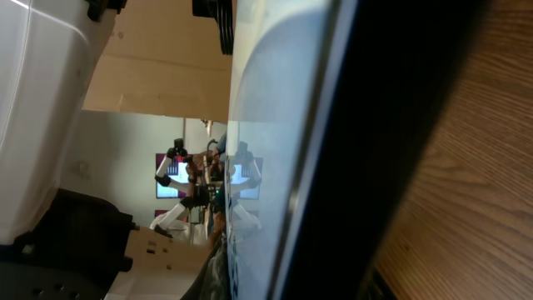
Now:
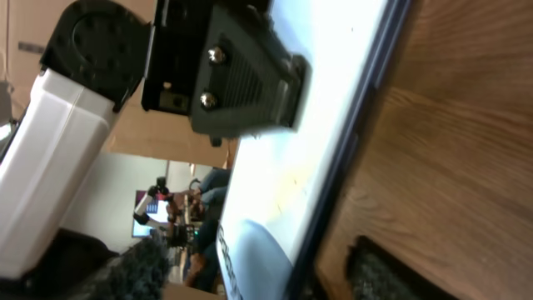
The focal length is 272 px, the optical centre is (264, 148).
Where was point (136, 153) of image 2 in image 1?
[147, 112]
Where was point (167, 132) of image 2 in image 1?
[177, 87]
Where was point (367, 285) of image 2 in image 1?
on the gripper
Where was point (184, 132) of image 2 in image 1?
[195, 86]
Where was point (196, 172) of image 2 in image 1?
[212, 133]
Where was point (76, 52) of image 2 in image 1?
moved
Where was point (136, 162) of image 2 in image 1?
[152, 125]
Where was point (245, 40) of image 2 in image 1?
out of view
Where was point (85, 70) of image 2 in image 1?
moved
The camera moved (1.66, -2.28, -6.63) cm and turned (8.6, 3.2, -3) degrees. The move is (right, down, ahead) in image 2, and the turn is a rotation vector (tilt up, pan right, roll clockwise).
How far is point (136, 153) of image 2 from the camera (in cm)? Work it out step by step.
In image 1: (147, 112)
Lens distortion: small
Without the rotation = (147, 112) rotated by (-8.6, -3.2, 3) degrees = (131, 146)
Parallax in y = 146 − 153 = -7 px, too small to triangulate
Depth ≈ 83.1 cm
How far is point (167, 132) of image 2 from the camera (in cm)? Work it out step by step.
In image 1: (177, 87)
Lens distortion: small
Without the rotation = (177, 87) rotated by (-8.6, -3.2, 3) degrees = (164, 123)
Parallax in y = 123 − 132 = -9 px, too small to triangulate
Depth ≈ 82.8 cm
